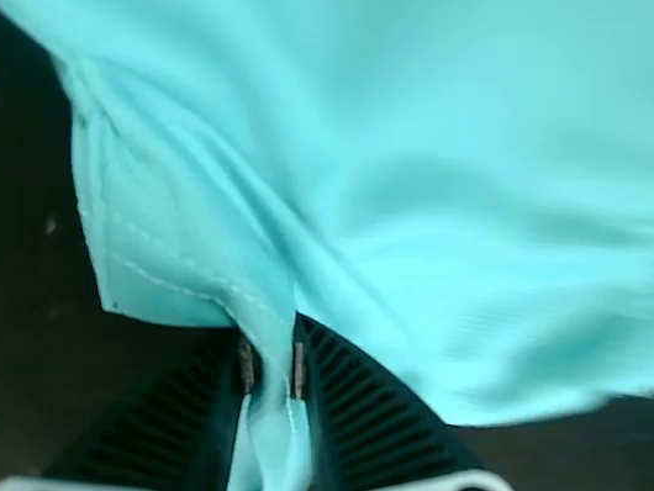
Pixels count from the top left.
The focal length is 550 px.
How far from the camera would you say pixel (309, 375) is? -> 11.1 cm
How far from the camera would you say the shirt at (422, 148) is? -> 13.6 cm
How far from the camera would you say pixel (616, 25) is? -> 12.3 cm
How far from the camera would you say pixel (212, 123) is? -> 13.3 cm
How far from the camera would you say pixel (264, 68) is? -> 12.6 cm
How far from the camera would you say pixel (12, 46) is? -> 13.0 cm
